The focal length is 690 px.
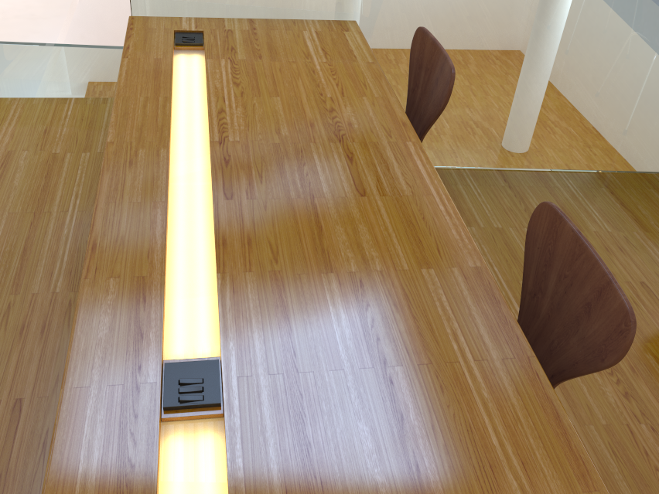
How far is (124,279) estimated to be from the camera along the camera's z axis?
1.22 m

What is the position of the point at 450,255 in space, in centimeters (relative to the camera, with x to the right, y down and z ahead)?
(24, 2, 135)

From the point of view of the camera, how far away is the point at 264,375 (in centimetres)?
107

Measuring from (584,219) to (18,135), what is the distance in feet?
6.63

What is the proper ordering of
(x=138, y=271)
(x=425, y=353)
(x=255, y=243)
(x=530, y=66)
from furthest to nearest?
(x=530, y=66) > (x=255, y=243) > (x=138, y=271) > (x=425, y=353)

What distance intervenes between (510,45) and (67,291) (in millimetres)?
1778

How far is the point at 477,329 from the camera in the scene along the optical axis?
119 cm

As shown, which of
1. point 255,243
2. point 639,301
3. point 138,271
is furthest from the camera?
point 639,301

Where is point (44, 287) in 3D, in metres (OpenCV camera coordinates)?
(-0.69, 0.10, 1.64)

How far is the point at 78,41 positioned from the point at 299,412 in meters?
13.2

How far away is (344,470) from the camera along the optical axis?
94cm

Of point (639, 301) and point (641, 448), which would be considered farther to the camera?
point (639, 301)

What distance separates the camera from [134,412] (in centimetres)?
99

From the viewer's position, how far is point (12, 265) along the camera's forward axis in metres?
1.70

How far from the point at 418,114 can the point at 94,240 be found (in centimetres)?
115

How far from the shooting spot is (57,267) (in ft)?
5.60

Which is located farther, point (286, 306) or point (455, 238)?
point (455, 238)

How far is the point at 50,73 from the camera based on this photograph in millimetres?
2445

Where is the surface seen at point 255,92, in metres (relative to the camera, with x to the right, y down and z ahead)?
(-0.20, -0.42, 1.87)

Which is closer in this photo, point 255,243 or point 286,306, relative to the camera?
point 286,306

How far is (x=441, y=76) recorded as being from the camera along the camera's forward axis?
6.43 ft

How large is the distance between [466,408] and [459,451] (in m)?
0.08

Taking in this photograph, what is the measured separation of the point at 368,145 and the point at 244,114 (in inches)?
13.3
